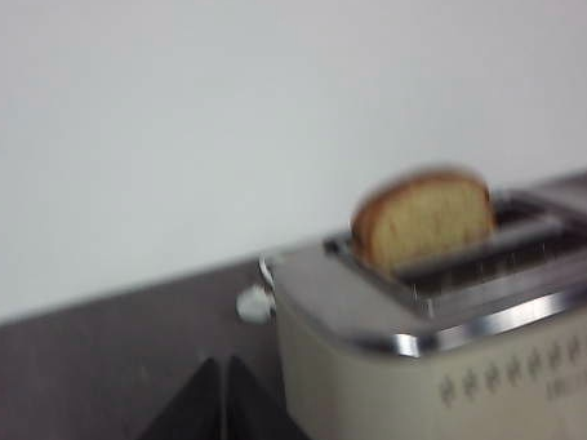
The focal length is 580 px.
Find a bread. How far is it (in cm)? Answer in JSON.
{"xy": [434, 212], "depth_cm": 39.8}
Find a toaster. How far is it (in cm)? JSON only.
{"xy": [459, 380], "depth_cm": 30.9}
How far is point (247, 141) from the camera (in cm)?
78.3
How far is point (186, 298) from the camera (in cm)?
75.7
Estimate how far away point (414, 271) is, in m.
0.38
